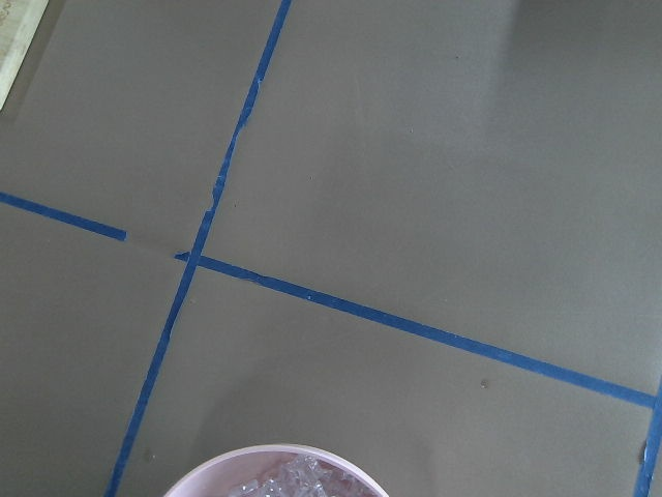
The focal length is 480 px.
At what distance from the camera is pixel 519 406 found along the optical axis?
38.1 centimetres

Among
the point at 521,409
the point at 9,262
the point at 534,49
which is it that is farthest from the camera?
the point at 9,262

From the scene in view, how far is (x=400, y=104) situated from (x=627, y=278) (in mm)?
239

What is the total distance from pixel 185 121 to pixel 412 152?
0.22 m

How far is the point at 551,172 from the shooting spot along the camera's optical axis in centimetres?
40.6

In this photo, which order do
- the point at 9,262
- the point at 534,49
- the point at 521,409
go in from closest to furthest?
the point at 521,409 < the point at 534,49 < the point at 9,262

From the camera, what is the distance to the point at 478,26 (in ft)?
1.43

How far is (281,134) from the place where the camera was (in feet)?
1.46

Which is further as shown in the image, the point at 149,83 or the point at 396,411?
the point at 149,83

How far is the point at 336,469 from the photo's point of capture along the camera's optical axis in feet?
1.15

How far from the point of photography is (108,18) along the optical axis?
0.49 meters

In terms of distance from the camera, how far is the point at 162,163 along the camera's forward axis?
458mm

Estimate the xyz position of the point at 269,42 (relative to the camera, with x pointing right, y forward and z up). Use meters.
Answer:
(-0.061, 0.462, 0.197)

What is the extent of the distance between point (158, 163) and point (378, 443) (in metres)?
0.32

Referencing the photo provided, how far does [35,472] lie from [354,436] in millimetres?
290

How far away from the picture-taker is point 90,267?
45.1 cm

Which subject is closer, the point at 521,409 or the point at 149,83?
the point at 521,409

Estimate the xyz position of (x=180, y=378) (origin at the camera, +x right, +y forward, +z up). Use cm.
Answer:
(-13.4, 42.2, -11.6)

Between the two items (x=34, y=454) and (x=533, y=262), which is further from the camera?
(x=34, y=454)

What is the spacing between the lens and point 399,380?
1.301 feet

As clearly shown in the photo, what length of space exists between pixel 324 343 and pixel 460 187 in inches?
7.03

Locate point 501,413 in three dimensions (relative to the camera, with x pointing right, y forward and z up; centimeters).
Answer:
(13.5, 38.2, -13.3)

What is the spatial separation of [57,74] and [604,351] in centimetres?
57.3
